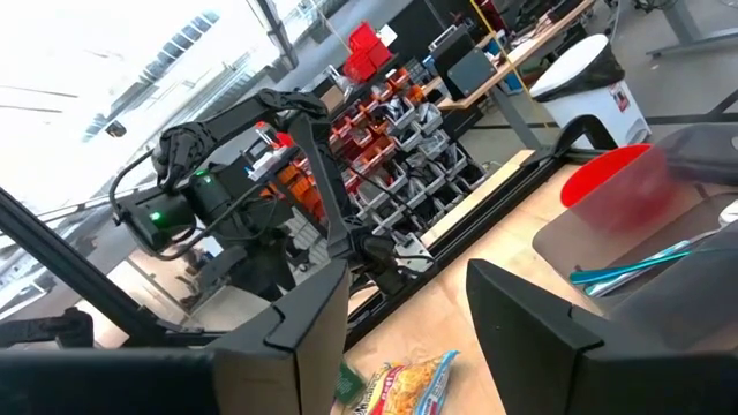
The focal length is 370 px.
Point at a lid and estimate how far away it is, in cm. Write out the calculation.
Position in the image: (572, 62)
Edge pixels: (532, 96), (604, 36)
Apparent span = sqrt((604 - 532)^2 + (96 - 36)^2) = 94 px
True span ≈ 46.7 cm
Distance from the camera = focal length * true span / apparent span = 370 * 46.7 / 94 = 183.8 cm
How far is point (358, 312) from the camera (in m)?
0.713
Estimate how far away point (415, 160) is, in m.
2.302
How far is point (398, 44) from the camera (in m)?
4.673
